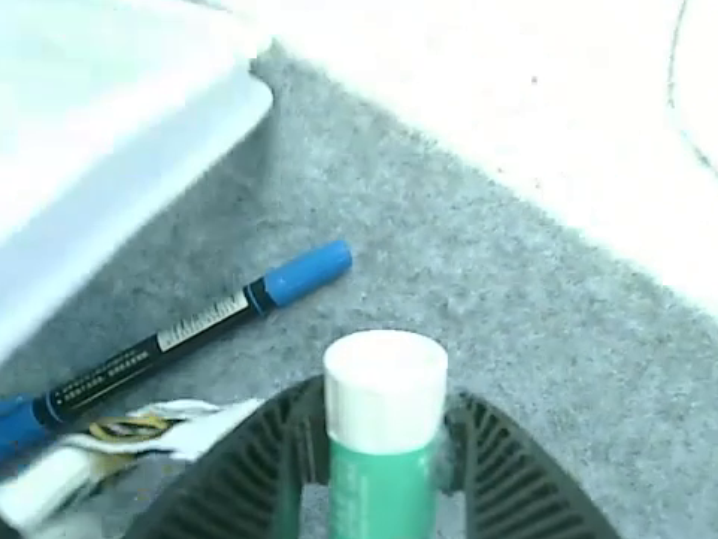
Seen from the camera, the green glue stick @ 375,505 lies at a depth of 11 cm.
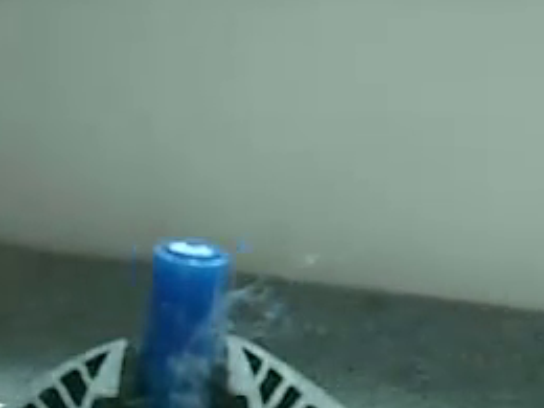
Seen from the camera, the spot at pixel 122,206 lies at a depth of 68 cm.
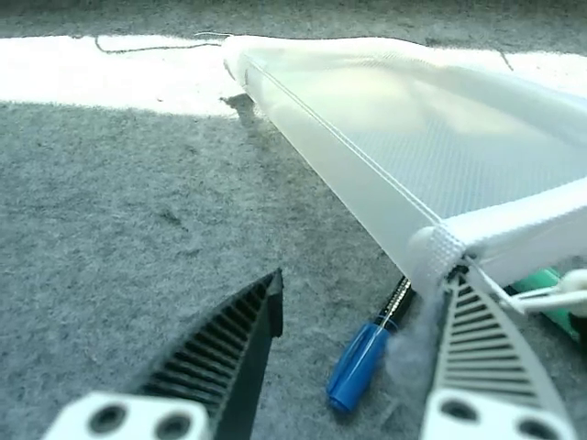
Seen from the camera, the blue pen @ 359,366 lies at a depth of 19 cm.
